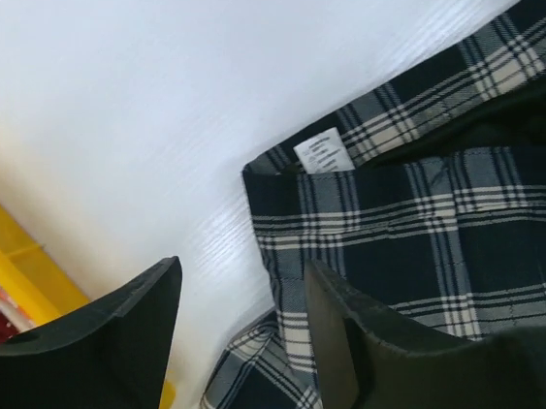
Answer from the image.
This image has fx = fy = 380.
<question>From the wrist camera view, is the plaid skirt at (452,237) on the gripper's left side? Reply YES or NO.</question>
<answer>NO</answer>
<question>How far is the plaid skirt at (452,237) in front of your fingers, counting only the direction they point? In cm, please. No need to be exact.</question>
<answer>approximately 7 centimeters</answer>
